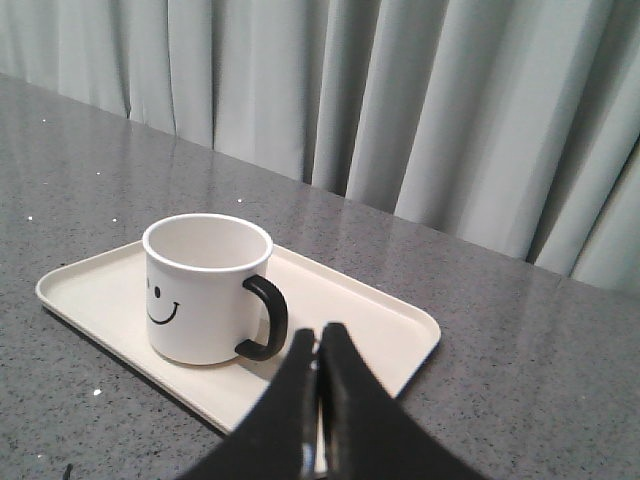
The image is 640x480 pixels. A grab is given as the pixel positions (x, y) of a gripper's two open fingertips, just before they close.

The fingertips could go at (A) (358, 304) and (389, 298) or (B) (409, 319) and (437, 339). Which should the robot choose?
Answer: A

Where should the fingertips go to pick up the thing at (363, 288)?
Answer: [[395, 327], [460, 345]]

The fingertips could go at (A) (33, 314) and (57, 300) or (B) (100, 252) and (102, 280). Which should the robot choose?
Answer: B

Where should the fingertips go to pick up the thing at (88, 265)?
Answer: [[22, 312], [71, 305]]

